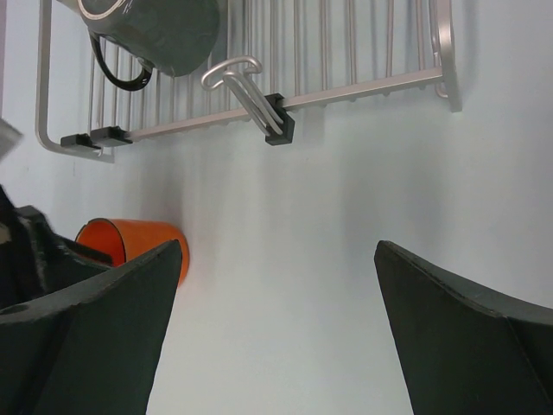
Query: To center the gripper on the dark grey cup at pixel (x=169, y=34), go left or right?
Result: left
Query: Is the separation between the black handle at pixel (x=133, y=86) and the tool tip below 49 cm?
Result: yes
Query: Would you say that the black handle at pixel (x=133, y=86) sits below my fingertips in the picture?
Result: no
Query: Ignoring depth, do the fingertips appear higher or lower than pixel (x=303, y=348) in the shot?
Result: higher
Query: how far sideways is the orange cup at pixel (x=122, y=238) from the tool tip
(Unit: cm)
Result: 14.6 cm to the left
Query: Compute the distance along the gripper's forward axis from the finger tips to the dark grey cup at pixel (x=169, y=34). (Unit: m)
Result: approximately 0.212 m
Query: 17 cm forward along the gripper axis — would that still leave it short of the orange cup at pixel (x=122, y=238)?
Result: no
